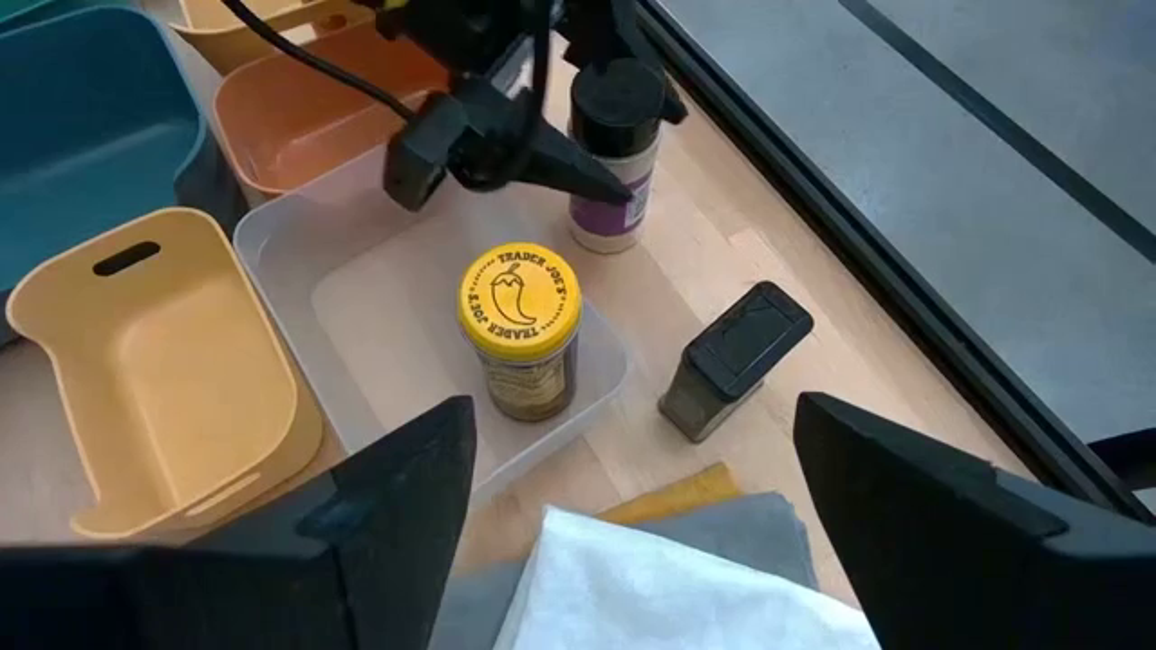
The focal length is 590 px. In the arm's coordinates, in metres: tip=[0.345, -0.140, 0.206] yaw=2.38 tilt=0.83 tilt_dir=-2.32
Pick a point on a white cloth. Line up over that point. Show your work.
White cloth: at (620, 589)
Where the gripper would land: (605, 545)
Error right in the image ≈ 0.007 m
Error up in the image ≈ -0.019 m
Image right, in the arm's axes = (cos(yaw), sin(yaw)) = (cos(2.38), sin(2.38)) = (-0.724, 0.690)
Image up, in the arm's axes = (-sin(yaw), cos(yaw)) = (-0.690, -0.724)
Move = error right × image right + error up × image up = 0.007 × (-0.724, 0.690) + (-0.019) × (-0.690, -0.724) = (0.008, 0.019) m
New position = tip + move = (0.345, -0.140) + (0.008, 0.019) = (0.353, -0.121) m
Length of the move = √(0.008² + 0.019²) = 0.021 m
Lined up before the move (within 0.02 m)? 0.021 ≥ 0.02, so no
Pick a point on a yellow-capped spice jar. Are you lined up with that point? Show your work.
Yellow-capped spice jar: at (519, 297)
Where the gripper would land: (605, 545)
Error right in the image ≈ -0.034 m
Error up in the image ≈ 0.082 m
Image right, in the arm's axes = (cos(yaw), sin(yaw)) = (cos(2.38), sin(2.38)) = (-0.724, 0.690)
Image up, in the arm's axes = (-sin(yaw), cos(yaw)) = (-0.690, -0.724)
Move = error right × image right + error up × image up = -0.034 × (-0.724, 0.690) + 0.082 × (-0.690, -0.724) = (-0.032, -0.083) m
New position = tip + move = (0.345, -0.140) + (-0.032, -0.083) = (0.313, -0.223) m
Length of the move = √((-0.032)² + (-0.083)²) = 0.089 m
Lined up (within 0.02 m)? 0.089 ≥ 0.02, so no
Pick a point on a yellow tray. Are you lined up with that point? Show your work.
Yellow tray: at (190, 407)
Where the gripper would land: (605, 545)
Error right in the image ≈ -0.227 m
Error up in the image ≈ 0.075 m
Image right, in the arm's axes = (cos(yaw), sin(yaw)) = (cos(2.38), sin(2.38)) = (-0.724, 0.690)
Image up, in the arm's axes = (-sin(yaw), cos(yaw)) = (-0.690, -0.724)
Move = error right × image right + error up × image up = -0.227 × (-0.724, 0.690) + 0.075 × (-0.690, -0.724) = (0.113, -0.211) m
New position = tip + move = (0.345, -0.140) + (0.113, -0.211) = (0.458, -0.351) m
Length of the move = √(0.113² + (-0.211)²) = 0.239 m
Lined up (within 0.02 m)? 0.239 ≥ 0.02, so no
